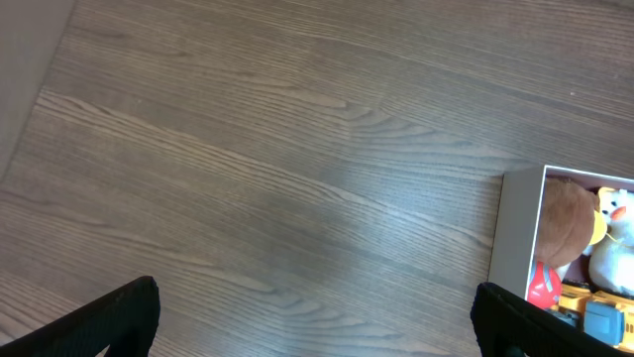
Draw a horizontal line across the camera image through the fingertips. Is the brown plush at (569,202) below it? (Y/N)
N.
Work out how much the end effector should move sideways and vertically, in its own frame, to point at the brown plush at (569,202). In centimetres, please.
The alignment correction needed for the brown plush at (569,202) in the gripper's frame is 28.2 cm right and 10.9 cm down.
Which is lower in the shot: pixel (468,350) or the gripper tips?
In the shot, pixel (468,350) appears lower than the gripper tips.
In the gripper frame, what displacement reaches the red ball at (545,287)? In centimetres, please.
Measured from the fingertips in the gripper's frame, the red ball at (545,287) lies 26.1 cm right, 20.0 cm down and 20.4 cm forward.
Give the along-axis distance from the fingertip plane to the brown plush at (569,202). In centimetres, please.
The forward offset of the brown plush at (569,202) from the gripper's fingertips along the approach axis is 24.0 cm.
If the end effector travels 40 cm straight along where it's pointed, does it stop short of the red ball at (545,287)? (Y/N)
N
